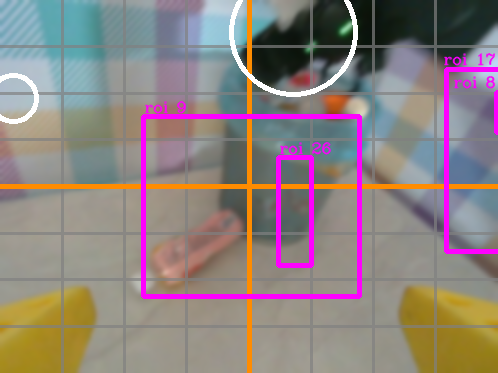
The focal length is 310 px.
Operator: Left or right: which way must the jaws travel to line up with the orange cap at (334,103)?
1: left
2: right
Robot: 2
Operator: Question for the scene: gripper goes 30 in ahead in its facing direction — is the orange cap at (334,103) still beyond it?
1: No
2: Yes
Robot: 1
